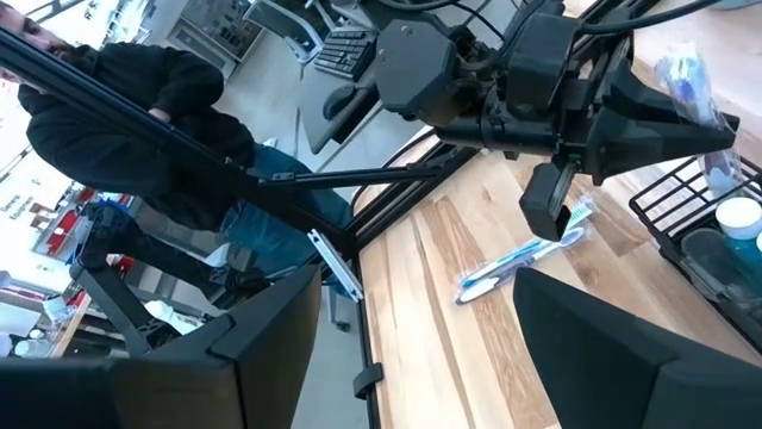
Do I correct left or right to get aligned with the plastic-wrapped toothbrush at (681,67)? Easy: right.
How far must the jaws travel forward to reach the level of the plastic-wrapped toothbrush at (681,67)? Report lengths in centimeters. Around 12.1 cm forward.
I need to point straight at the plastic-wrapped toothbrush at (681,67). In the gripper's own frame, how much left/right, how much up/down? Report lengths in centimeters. Move the gripper 14.7 cm right and 5.8 cm up.
